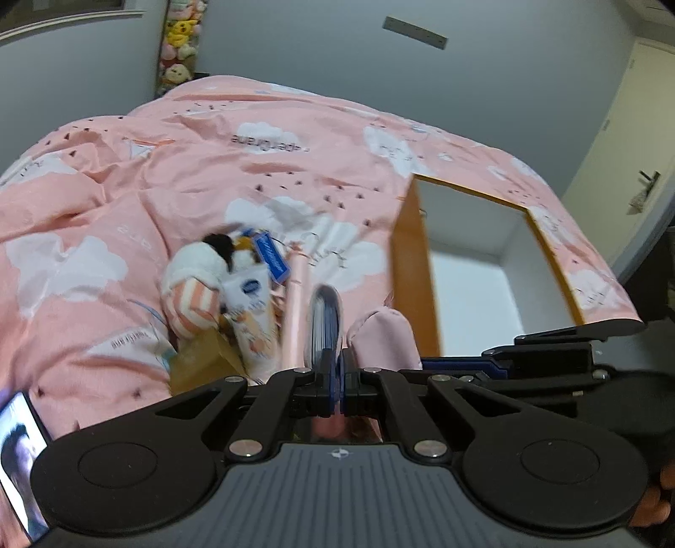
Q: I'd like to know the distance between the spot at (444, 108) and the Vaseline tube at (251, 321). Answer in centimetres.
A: 212.0 centimetres
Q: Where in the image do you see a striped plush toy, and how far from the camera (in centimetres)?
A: (192, 287), 28.4 centimetres
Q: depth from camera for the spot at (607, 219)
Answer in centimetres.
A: 164.1 centimetres
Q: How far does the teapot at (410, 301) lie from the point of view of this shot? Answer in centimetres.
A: no teapot in view
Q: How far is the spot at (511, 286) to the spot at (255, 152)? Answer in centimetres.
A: 56.3 centimetres
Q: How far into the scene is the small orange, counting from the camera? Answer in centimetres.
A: not found
